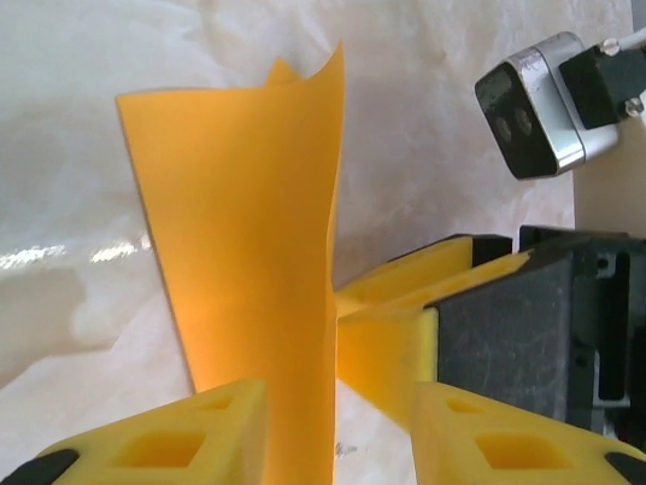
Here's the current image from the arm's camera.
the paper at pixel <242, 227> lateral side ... Left.
